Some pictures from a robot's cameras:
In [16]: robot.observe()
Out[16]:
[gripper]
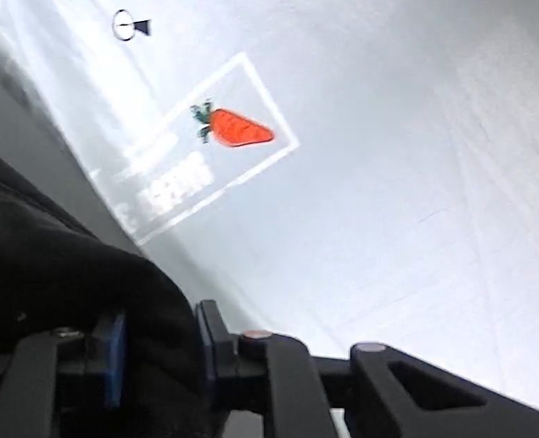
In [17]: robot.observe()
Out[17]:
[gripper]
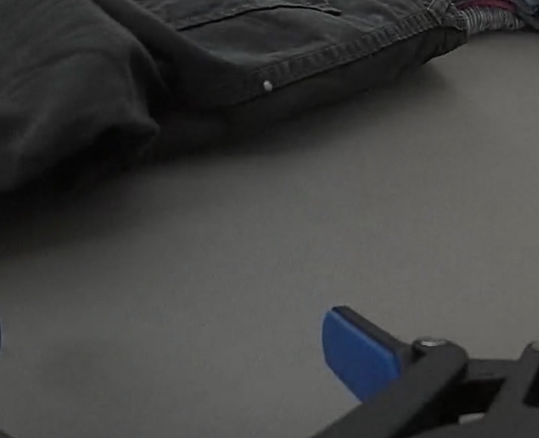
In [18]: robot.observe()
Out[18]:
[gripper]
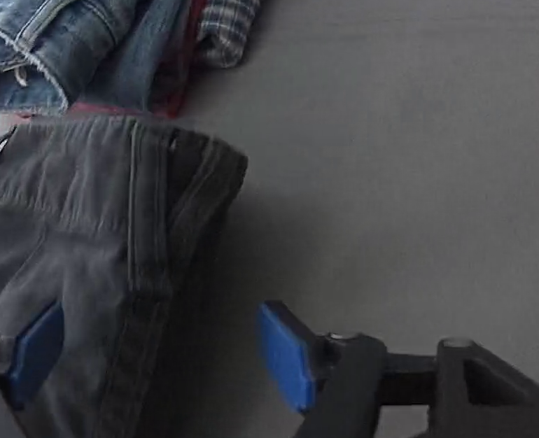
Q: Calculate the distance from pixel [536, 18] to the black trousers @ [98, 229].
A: 20.4 centimetres
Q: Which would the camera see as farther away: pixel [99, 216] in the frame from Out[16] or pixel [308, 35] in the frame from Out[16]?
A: Pixel [99, 216] in the frame from Out[16]
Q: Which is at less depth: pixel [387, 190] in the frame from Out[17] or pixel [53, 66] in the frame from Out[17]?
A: Pixel [53, 66] in the frame from Out[17]
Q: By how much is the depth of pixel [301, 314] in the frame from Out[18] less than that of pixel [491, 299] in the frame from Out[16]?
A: 19.4 centimetres
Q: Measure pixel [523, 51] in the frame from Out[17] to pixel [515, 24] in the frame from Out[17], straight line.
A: 5.1 centimetres
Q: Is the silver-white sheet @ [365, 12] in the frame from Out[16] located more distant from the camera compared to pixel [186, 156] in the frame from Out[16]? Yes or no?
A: No
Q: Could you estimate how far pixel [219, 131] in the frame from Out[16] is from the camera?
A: 41.7 centimetres
